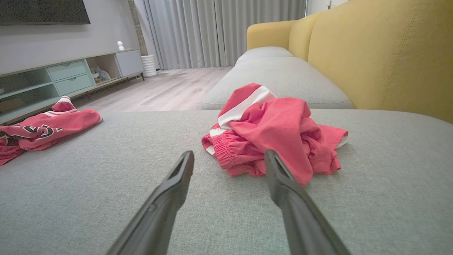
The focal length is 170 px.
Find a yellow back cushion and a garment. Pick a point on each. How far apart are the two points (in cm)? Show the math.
Yellow back cushion: pixel (381, 47), depth: about 48.6 cm
Garment: pixel (264, 122), depth: about 20.0 cm
Difference across the image: about 47.8 cm
Depth difference = 48.6 - 20.0 = 28.6 cm
Total distance = sqrt(difference across the image^2 + depth difference^2) = sqrt(47.8^2 + 28.6^2) = 55.7 cm
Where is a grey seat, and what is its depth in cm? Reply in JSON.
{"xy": [78, 186], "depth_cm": 24.6}
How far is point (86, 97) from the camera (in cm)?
229.6
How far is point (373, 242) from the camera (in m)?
0.15
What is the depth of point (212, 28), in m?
3.28
